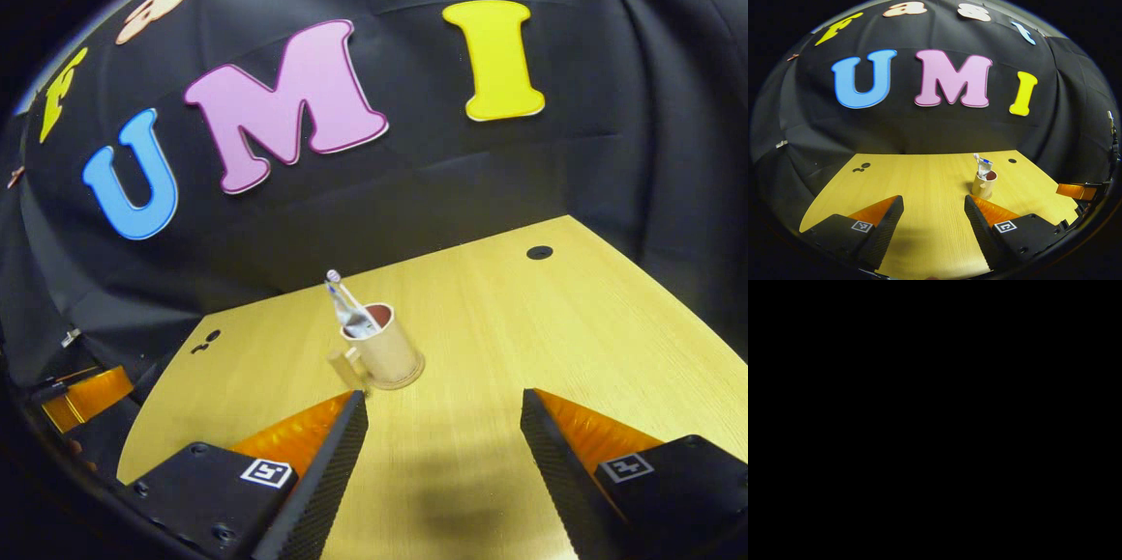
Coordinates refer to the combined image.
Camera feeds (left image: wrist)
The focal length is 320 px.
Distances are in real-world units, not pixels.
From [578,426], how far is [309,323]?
1.906 ft

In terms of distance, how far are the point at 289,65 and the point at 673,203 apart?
83.5 cm

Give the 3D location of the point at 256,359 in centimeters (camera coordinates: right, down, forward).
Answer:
(-23.9, 17.8, 57.3)

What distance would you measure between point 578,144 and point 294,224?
64.7cm

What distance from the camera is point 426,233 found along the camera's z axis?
2.208 ft

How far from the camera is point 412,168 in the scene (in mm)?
570

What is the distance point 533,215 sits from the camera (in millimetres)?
626

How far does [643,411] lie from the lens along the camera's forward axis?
8.15 inches

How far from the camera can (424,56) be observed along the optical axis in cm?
41.9

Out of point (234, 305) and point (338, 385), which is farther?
point (234, 305)

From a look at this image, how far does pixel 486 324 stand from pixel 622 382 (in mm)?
225

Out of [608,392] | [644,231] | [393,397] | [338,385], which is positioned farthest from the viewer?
[644,231]

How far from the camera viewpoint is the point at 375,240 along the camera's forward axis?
0.689m

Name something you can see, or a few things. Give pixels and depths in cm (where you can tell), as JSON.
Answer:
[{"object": "coaster", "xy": [409, 380], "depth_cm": 40.3}, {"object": "toothbrush", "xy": [343, 294]}]

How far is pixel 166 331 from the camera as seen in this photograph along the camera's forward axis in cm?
84.2

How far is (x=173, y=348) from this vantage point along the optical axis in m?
0.865

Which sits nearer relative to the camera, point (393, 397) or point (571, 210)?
point (393, 397)

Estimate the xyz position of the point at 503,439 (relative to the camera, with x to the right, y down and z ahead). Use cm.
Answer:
(12.7, 19.6, 27.2)
